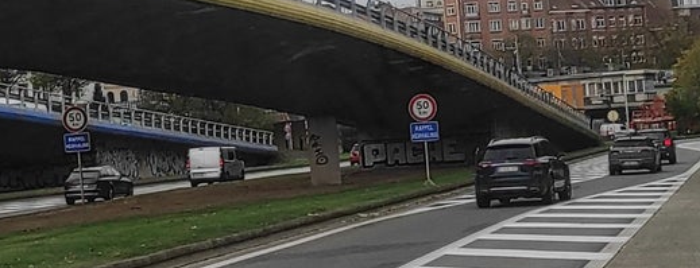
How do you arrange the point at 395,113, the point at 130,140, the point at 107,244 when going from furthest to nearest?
the point at 130,140, the point at 395,113, the point at 107,244

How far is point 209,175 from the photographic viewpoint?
55.8 meters

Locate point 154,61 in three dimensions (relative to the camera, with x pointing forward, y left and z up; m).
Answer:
(32.83, 5.42, 2.02)

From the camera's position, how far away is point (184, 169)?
72764 mm

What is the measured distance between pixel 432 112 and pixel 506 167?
8.86 m

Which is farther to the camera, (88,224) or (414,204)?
(414,204)

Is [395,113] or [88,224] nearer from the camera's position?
[88,224]

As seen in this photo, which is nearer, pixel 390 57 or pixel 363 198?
pixel 363 198

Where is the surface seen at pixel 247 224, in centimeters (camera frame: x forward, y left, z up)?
(2272, 196, -173)

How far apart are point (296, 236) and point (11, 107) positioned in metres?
33.4

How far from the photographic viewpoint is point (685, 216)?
21.7 meters

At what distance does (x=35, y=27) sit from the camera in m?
26.5

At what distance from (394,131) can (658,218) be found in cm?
3588

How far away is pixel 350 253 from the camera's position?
17.5 meters

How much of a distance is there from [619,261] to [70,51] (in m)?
18.7

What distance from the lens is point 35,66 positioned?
1229 inches

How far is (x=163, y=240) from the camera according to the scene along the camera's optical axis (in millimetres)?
19717

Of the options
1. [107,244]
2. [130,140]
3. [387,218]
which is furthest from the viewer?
[130,140]

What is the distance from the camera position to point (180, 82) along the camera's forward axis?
36.9 metres

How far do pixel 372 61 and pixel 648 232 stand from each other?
70.0ft

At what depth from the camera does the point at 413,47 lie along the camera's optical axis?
38.6 metres

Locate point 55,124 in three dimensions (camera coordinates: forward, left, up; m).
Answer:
(55.13, 13.70, 0.44)

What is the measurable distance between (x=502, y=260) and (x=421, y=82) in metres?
29.2
